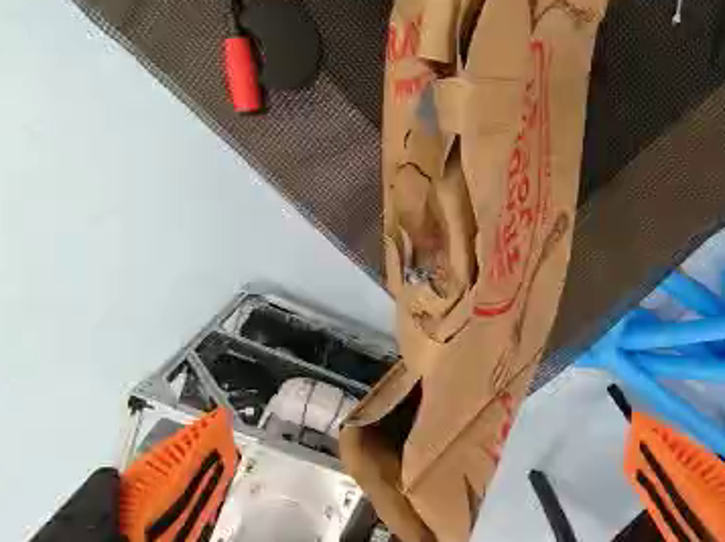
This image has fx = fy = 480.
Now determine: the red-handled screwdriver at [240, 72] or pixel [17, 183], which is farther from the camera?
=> Pixel [17, 183].
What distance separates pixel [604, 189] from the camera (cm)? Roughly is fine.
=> 49 centimetres.
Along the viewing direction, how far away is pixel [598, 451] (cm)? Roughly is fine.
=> 130 centimetres.
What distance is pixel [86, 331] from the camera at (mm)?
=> 1375 millimetres.
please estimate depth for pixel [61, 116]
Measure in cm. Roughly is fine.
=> 121 centimetres.
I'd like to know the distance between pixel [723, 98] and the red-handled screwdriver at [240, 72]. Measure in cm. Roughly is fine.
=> 47 centimetres.
